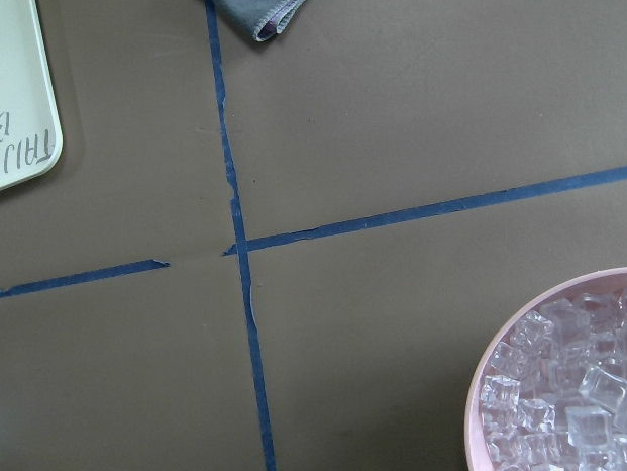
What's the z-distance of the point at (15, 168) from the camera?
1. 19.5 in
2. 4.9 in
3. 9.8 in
1.
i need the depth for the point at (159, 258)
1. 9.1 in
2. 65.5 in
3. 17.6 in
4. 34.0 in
3.
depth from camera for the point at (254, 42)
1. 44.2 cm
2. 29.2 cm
1.
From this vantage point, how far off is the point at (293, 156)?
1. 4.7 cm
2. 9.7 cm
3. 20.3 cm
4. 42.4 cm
4.
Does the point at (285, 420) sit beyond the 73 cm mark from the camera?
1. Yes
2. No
2.
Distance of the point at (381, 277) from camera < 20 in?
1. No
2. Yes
2.
